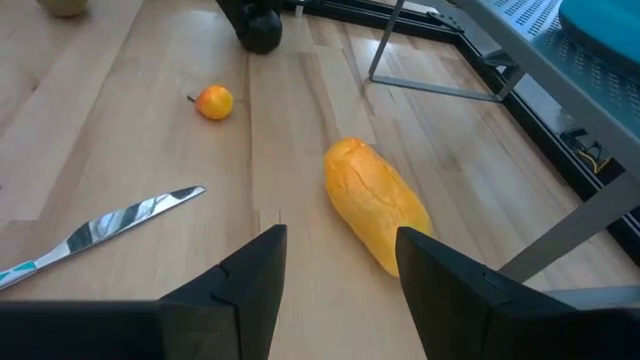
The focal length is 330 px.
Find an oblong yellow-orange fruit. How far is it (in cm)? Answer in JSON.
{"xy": [377, 204], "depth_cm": 23.3}
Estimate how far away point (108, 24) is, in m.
0.37
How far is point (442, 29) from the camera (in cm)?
60.4
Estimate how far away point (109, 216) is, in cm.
22.2
